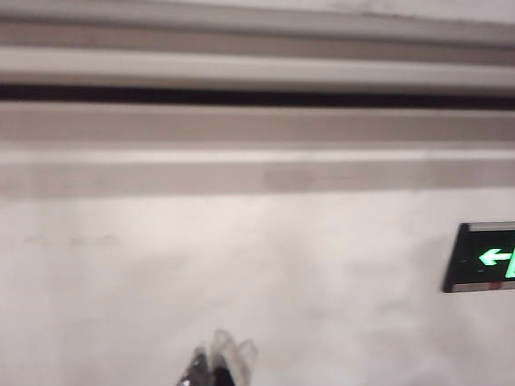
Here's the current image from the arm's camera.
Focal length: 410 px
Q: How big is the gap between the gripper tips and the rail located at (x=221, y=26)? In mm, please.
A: 232 millimeters
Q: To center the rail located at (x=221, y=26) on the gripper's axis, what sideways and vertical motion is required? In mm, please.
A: left 7 millimeters and up 154 millimeters
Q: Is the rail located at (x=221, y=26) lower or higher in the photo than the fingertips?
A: higher
